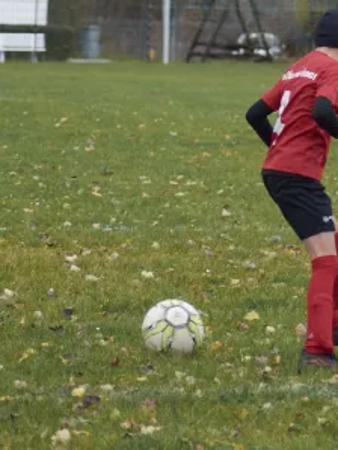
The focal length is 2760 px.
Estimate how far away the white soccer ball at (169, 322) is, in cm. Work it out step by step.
Opposite edges: (140, 326), (204, 326)
Actual size ≈ 28.0 cm
Apparent size = 204 - 140 = 64 px
Distance = focal length × actual size / apparent size = 2760 × 28.0 / 64 = 1207.5 cm
